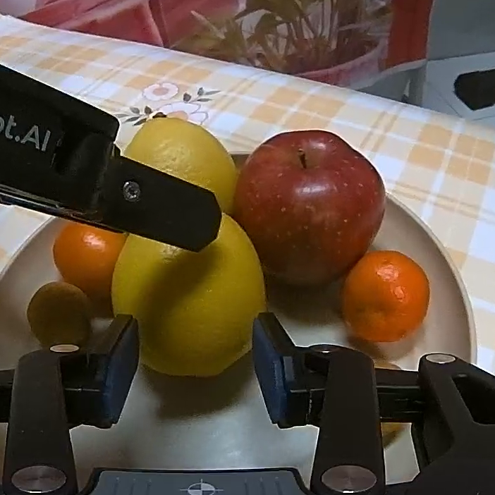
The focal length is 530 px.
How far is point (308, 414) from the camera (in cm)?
9.6
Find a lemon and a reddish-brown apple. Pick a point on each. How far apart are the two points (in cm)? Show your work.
Lemon: pixel (193, 305), depth: about 14.8 cm
Reddish-brown apple: pixel (307, 194), depth: about 19.0 cm
Difference across the image: about 5.3 cm
Depth difference = 19.0 - 14.8 = 4.2 cm
Straight-line distance = sqrt(difference across the image^2 + depth difference^2) = sqrt(5.3^2 + 4.2^2) = 6.8 cm
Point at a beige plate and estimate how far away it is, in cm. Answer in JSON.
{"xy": [178, 423], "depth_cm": 18.6}
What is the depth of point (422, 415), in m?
0.083
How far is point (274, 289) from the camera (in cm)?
22.5
